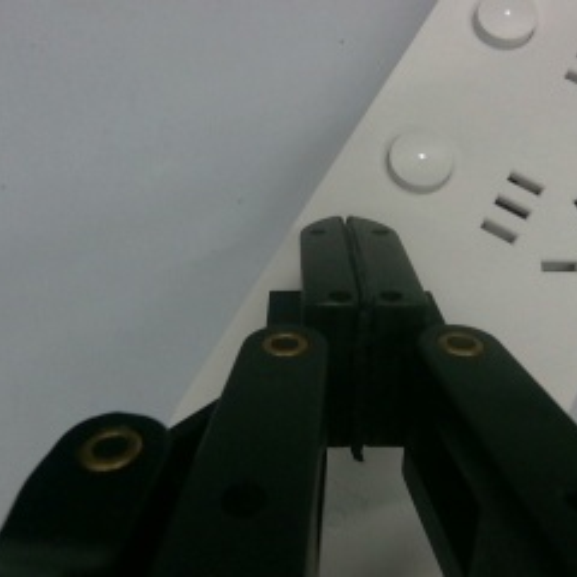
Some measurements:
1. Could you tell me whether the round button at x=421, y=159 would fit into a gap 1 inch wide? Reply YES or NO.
YES
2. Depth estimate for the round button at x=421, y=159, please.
4.5 inches
